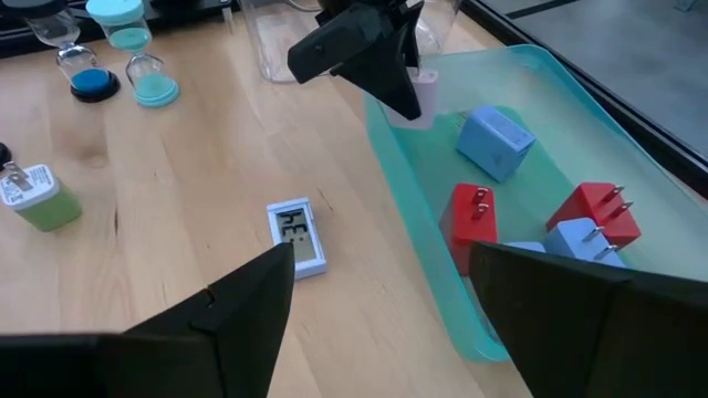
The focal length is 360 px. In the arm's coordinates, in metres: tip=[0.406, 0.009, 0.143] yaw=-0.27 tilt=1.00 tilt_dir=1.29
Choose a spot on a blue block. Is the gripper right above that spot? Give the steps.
Blue block: pixel (495, 142)
Going straight down, the gripper lands at: (367, 370)
Gap right in the picture ≈ 0.113 m
Gap up in the picture ≈ 0.174 m
Picture right, in the arm's axes = (cos(yaw), sin(yaw)) = (cos(-0.27), sin(-0.27)) = (0.964, -0.267)
Picture up, in the arm's axes = (-sin(yaw), cos(yaw)) = (0.267, 0.964)
Move = gap right × picture right + gap up × picture up = 0.113 × (0.964, -0.267) + 0.174 × (0.267, 0.964) = (0.155, 0.138) m
New position = tip + move = (0.406, 0.009) + (0.155, 0.138) = (0.561, 0.147) m
Length of the move = √(0.155² + 0.138²) = 0.208 m
Lined up (within 0.02 m)? 0.208 ≥ 0.02, so no
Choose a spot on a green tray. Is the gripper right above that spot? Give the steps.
Green tray: pixel (512, 77)
Going straight down, the gripper lands at: (367, 370)
Gap right in the picture ≈ 0.153 m
Gap up in the picture ≈ 0.268 m
Picture right, in the arm's axes = (cos(yaw), sin(yaw)) = (cos(-0.27), sin(-0.27)) = (0.964, -0.267)
Picture up, in the arm's axes = (-sin(yaw), cos(yaw)) = (0.267, 0.964)
Move = gap right × picture right + gap up × picture up = 0.153 × (0.964, -0.267) + 0.268 × (0.267, 0.964) = (0.219, 0.218) m
New position = tip + move = (0.406, 0.009) + (0.219, 0.218) = (0.625, 0.227) m
Length of the move = √(0.219² + 0.218²) = 0.309 m
Lined up (within 0.02 m)? 0.309 ≥ 0.02, so no
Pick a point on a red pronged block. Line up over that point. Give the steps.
Red pronged block: pixel (595, 202)
Going straight down, the gripper lands at: (367, 370)
Gap right in the picture ≈ 0.162 m
Gap up in the picture ≈ 0.098 m
Picture right, in the arm's axes = (cos(yaw), sin(yaw)) = (cos(-0.27), sin(-0.27)) = (0.964, -0.267)
Picture up, in the arm's axes = (-sin(yaw), cos(yaw)) = (0.267, 0.964)
Move = gap right × picture right + gap up × picture up = 0.162 × (0.964, -0.267) + 0.098 × (0.267, 0.964) = (0.182, 0.051) m
New position = tip + move = (0.406, 0.009) + (0.182, 0.051) = (0.588, 0.060) m
Length of the move = √(0.182² + 0.051²) = 0.189 m
Already lined up (within 0.02 m)? 0.189 ≥ 0.02, so no
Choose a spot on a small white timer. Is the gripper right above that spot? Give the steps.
Small white timer: pixel (291, 219)
Going straight down, the gripper lands at: (367, 370)
Gap right in the picture ≈ -0.059 m
Gap up in the picture ≈ 0.108 m
Picture right, in the arm's axes = (cos(yaw), sin(yaw)) = (cos(-0.27), sin(-0.27)) = (0.964, -0.267)
Picture up, in the arm's axes = (-sin(yaw), cos(yaw)) = (0.267, 0.964)
Move = gap right × picture right + gap up × picture up = -0.059 × (0.964, -0.267) + 0.108 × (0.267, 0.964) = (-0.028, 0.120) m
New position = tip + move = (0.406, 0.009) + (-0.028, 0.120) = (0.378, 0.129) m
Length of the move = √((-0.028)² + 0.120²) = 0.123 m
Lined up (within 0.02 m)? 0.123 ≥ 0.02, so no
